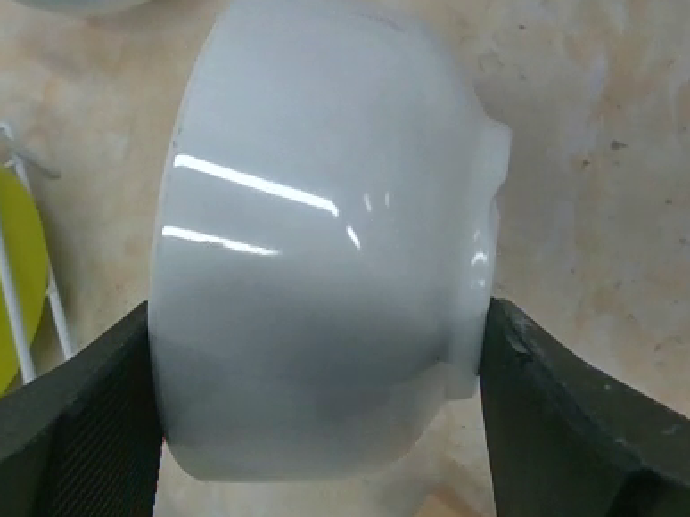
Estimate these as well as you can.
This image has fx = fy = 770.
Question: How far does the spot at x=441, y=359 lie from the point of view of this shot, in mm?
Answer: 139 millimeters

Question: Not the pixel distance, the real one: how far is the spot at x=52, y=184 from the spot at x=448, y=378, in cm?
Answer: 24.4 centimeters

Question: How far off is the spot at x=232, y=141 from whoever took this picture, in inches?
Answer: 4.8 inches

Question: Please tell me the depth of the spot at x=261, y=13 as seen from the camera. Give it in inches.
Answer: 5.3 inches

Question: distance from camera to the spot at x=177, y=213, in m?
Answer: 0.122 meters

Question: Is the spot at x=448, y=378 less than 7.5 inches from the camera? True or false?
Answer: True

